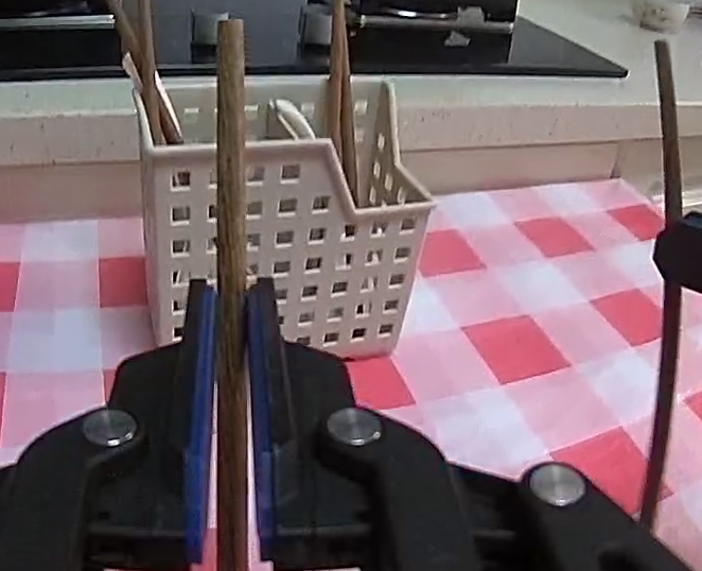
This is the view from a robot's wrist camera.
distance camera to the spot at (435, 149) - 53.4 centimeters
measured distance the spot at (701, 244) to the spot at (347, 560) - 14.4 centimeters
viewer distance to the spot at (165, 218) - 28.5 centimeters
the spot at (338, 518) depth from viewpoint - 7.6 centimeters
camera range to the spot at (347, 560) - 7.6 centimeters
